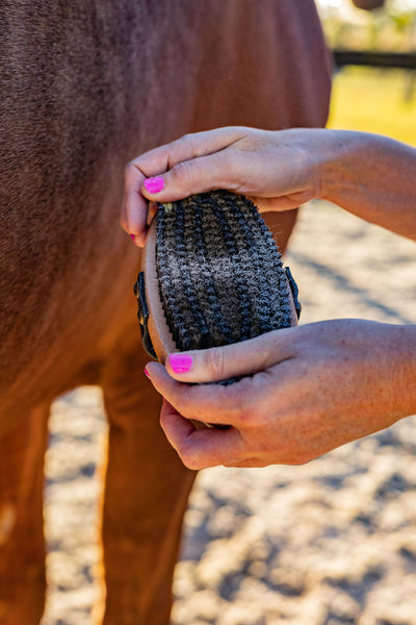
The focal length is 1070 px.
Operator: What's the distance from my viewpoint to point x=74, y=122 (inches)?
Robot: That's 27.1 in.
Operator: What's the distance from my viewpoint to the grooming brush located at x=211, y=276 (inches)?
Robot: That's 23.8 in.
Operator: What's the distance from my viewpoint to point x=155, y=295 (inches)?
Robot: That's 23.4 in.
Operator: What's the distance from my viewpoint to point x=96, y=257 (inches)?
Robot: That's 29.9 in.
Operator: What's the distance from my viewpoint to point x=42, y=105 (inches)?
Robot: That's 25.9 in.
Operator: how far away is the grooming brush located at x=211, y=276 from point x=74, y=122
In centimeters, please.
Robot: About 15.9 cm.
